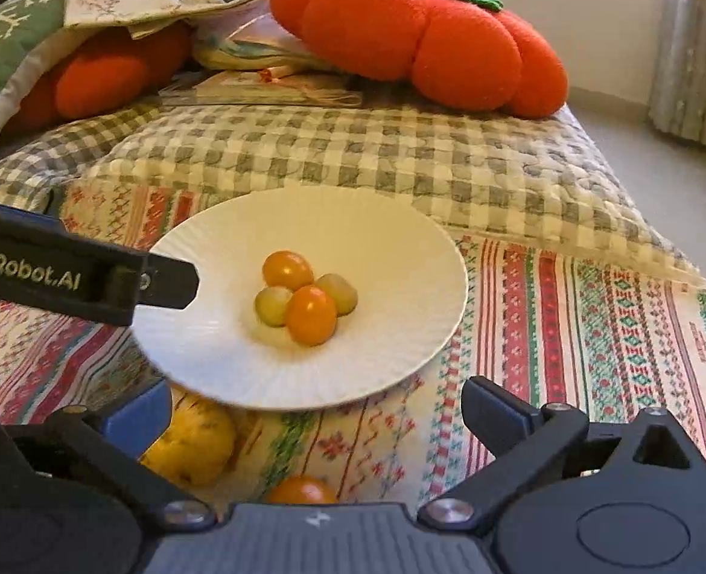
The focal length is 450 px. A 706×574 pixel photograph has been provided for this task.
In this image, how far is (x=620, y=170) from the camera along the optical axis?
1.387 meters

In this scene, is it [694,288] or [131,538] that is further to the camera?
[694,288]

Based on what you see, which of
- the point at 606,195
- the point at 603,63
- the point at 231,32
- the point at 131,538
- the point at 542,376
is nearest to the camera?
the point at 131,538

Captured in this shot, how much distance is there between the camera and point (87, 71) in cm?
45.3

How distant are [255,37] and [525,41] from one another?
0.350 m

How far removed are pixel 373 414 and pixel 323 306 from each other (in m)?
0.068

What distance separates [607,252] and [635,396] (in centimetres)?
12.7

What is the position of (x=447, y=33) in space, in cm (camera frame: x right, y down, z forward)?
(9.5, -24.0, 37.4)

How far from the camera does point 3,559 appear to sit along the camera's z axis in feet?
0.116

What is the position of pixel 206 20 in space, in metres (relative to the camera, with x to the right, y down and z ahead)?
(-0.201, -0.379, 0.531)

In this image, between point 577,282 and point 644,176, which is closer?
point 577,282

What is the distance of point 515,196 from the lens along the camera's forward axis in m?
0.338

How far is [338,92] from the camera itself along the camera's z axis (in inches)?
18.25

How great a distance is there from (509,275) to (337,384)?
0.573 ft

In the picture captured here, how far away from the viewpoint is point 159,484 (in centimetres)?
6.2

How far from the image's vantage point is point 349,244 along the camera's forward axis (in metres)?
0.327

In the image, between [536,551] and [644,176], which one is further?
[644,176]

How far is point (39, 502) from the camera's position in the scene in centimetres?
4.8

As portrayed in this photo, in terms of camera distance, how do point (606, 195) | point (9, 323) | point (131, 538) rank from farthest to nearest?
1. point (606, 195)
2. point (9, 323)
3. point (131, 538)

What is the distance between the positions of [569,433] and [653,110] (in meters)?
2.259

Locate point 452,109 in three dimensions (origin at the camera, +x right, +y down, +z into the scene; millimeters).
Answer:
(107, -184, 437)

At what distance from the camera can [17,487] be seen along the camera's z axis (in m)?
0.050

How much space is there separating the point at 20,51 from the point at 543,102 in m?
0.599
